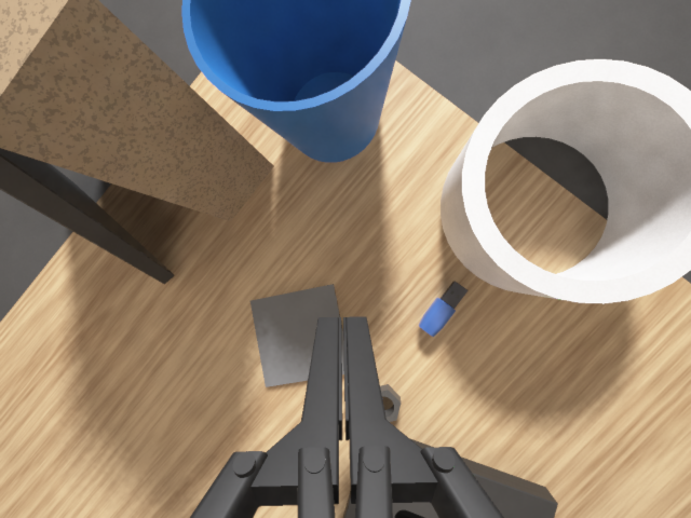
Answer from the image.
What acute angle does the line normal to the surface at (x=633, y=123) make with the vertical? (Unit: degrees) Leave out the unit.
90
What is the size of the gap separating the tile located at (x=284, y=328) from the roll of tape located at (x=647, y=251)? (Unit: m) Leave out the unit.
0.068
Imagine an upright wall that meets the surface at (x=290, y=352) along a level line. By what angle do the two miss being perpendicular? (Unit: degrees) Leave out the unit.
0
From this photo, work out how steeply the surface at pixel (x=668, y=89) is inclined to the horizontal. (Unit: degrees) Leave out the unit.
0
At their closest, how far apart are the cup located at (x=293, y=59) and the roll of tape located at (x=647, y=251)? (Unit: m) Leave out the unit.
0.039
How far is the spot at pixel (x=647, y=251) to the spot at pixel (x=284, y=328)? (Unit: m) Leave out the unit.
0.170
